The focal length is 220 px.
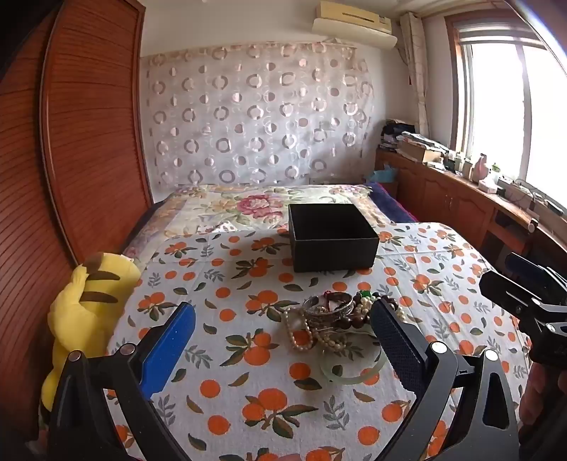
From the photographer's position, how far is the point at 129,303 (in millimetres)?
258

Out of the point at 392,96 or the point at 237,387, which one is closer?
the point at 237,387

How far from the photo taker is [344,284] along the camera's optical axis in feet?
0.985

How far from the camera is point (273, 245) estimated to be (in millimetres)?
389

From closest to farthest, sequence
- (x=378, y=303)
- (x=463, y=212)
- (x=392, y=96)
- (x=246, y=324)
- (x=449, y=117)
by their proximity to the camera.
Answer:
(x=378, y=303) < (x=246, y=324) < (x=463, y=212) < (x=449, y=117) < (x=392, y=96)

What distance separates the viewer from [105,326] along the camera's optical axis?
32.6 cm

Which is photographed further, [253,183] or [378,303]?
[253,183]

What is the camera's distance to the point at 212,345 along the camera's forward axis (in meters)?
0.217

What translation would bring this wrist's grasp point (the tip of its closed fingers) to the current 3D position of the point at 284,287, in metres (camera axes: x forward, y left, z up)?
(0.168, -0.002, -0.029)

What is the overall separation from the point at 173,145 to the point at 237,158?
2.260 ft

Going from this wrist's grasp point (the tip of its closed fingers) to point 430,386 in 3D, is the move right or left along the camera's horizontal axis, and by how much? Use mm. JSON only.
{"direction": "right", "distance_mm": 44}

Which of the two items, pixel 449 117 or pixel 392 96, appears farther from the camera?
pixel 392 96

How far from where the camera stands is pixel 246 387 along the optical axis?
176 mm

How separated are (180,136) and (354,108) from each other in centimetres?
175.1

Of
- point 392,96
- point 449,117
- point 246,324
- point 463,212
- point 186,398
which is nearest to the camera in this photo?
point 186,398

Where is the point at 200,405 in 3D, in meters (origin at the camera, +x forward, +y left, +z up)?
(0.155, 0.079, -0.157)

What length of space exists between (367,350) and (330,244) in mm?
150

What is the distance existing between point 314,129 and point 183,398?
87.05 inches

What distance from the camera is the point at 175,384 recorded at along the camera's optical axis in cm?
16.9

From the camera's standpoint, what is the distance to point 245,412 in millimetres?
154

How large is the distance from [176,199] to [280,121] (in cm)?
126.1

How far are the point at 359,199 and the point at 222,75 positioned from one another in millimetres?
1670

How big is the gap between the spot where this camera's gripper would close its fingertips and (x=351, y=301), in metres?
0.130

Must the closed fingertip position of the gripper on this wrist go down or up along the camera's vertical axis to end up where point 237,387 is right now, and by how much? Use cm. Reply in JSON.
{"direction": "down", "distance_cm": 10.8}

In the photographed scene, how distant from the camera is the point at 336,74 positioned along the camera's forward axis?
1.625 m

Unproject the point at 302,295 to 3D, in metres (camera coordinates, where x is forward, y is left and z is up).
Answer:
(0.286, -0.026, -0.072)

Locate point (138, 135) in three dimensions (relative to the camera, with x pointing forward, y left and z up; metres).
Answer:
(0.939, 0.833, 0.608)
